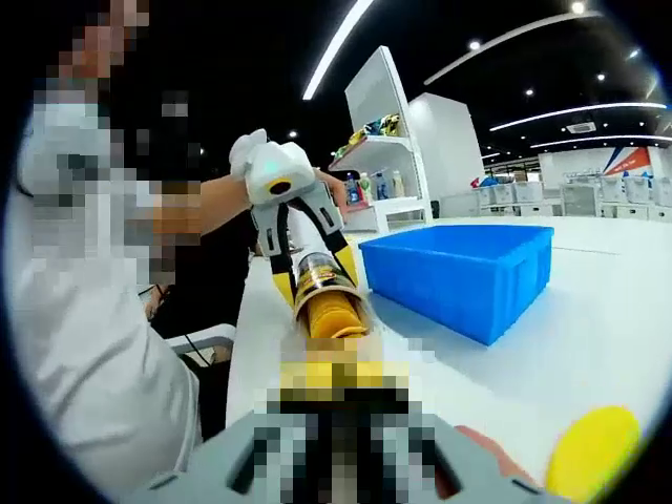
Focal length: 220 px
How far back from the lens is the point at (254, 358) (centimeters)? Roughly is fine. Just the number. 19
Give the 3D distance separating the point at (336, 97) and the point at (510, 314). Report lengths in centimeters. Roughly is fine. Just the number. 367
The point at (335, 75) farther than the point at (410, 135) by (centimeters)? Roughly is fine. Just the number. 111
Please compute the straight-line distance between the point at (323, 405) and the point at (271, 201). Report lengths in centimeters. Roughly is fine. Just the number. 23
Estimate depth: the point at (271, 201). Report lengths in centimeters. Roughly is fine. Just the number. 25
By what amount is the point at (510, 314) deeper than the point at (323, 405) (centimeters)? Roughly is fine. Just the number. 9
